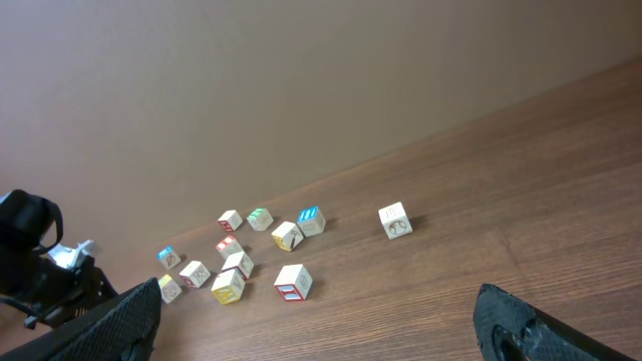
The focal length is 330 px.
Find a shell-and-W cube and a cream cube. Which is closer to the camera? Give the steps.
Shell-and-W cube: at (311, 221), depth ≈ 47.4 cm
Cream cube: at (293, 284), depth ≈ 36.5 cm
Comparison: 36.5 < 47.4
Closer to the camera: cream cube
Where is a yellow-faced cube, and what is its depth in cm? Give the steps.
Pixel: (228, 286)
Edges: (212, 291), (244, 282)
Size in pixels = √((244 − 212)² + (291 − 282)²) = 33 px
Actual size ≈ 4.2 cm
Depth = focal length × actual size ÷ size in pixels = 330 × 4.2 ÷ 33 = 42.0 cm
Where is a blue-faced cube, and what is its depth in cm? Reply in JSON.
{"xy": [168, 257], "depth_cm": 61.6}
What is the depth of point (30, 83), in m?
0.627
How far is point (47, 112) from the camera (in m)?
0.652
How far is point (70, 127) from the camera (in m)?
0.664
